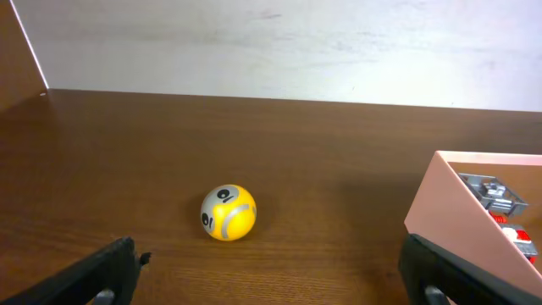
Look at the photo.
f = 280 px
- For alignment with the yellow toy, what lateral step should the arm take?
- Left 0.043m
- Camera distance of the yellow toy?
- 0.274m
